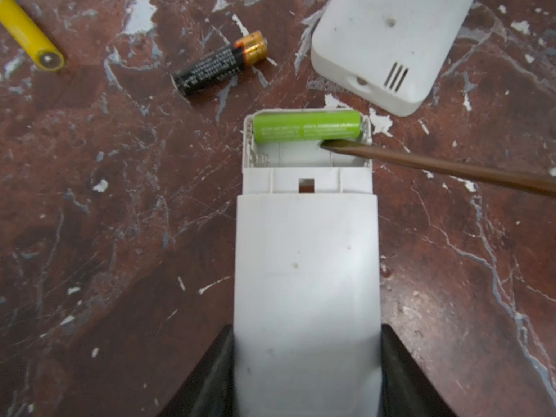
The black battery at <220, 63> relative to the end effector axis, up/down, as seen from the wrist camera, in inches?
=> 3.6 inches up
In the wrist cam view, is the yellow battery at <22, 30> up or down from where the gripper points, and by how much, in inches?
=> 4.1 inches up
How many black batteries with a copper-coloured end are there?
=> There is one.
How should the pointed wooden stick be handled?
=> Hold it away from the tip and move it gently so that it doesn't poke or scratch anything.
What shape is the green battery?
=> A cylinder
